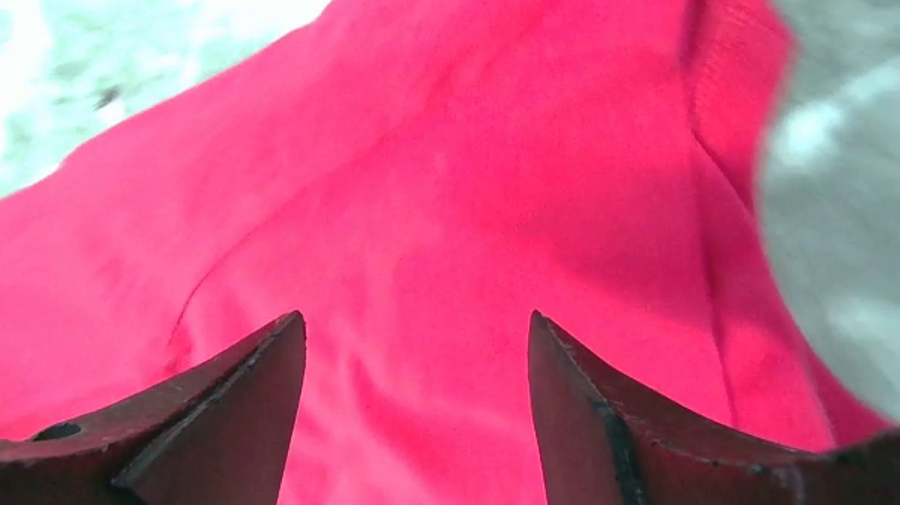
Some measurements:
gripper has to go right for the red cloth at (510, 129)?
yes

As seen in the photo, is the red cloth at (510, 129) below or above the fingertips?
above

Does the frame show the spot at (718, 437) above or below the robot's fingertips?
below

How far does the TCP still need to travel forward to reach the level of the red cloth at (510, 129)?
0.065 m

